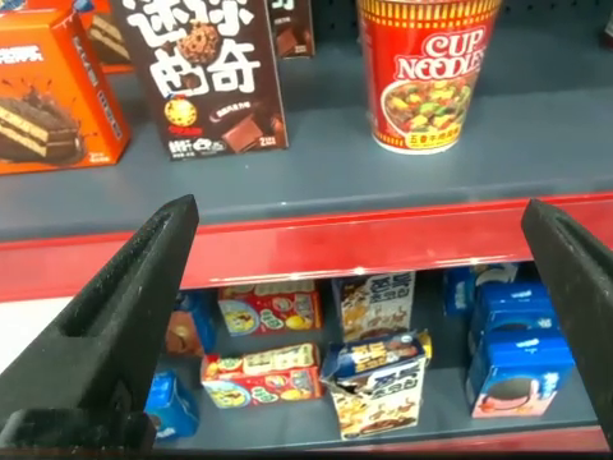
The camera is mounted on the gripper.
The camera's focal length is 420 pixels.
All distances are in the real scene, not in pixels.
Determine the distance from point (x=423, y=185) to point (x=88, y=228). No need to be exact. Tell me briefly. Roughly 217 millimetres.
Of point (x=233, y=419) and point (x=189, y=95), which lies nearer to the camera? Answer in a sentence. It's point (x=189, y=95).
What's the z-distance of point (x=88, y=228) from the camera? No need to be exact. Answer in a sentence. It's roughly 273 millimetres from the lens.
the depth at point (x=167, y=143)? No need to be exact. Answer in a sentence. I'd estimate 301 millimetres.
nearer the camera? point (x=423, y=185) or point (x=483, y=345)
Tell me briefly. Looks like point (x=423, y=185).
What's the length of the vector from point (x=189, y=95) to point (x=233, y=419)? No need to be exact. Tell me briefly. Approximately 472 millimetres.
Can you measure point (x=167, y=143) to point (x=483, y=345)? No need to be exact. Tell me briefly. Estimated: 427 millimetres.
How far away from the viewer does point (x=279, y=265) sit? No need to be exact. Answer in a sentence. I'd say 263 millimetres.
